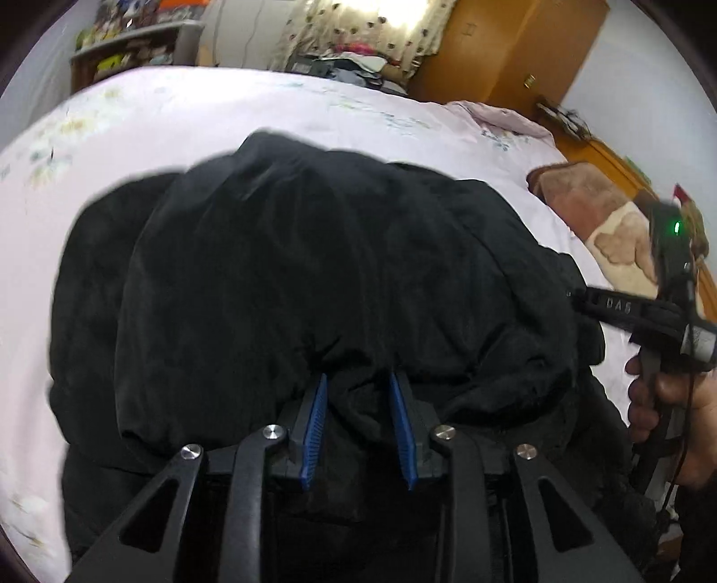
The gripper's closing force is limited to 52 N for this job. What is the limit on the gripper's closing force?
52 N

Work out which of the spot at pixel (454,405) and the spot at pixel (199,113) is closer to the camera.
The spot at pixel (454,405)

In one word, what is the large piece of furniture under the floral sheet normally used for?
Sleeping

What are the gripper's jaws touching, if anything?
The jaws appear to be touching a piece of dark fabric.

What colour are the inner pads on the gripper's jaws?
The pads are blue.

